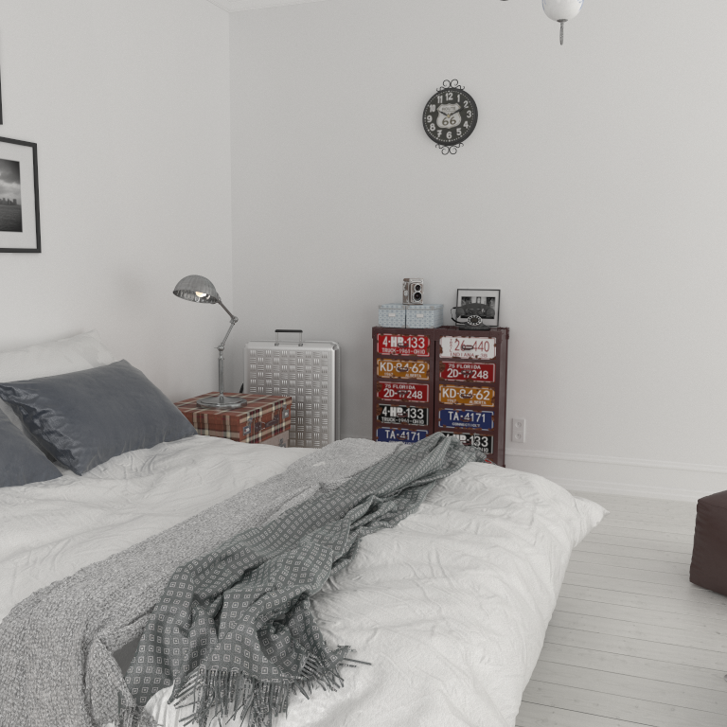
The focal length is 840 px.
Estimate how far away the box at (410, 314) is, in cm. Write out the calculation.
Edge pixels: (378, 315), (442, 316)
Actual span: about 38.0 cm
Span in the image = sqrt((442 - 378)^2 + (316 - 315)^2) = 64 px
Distance from the camera = focal length * actual span / span in the image = 840 * 38.0 / 64 = 498.8 cm
